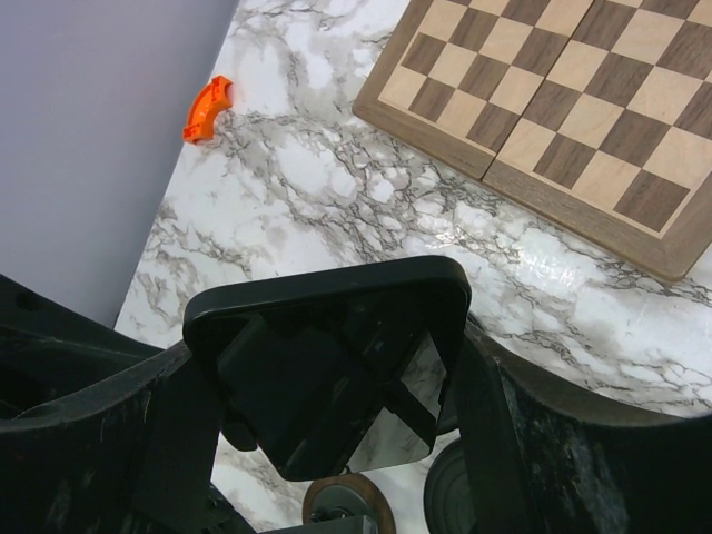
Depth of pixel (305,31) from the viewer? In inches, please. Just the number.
18.3

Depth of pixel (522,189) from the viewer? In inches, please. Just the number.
12.3

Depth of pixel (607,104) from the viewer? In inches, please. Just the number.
11.4

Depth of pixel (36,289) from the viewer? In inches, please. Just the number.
20.6

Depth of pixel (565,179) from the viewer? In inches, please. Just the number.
11.8

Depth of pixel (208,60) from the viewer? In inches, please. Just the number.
22.1

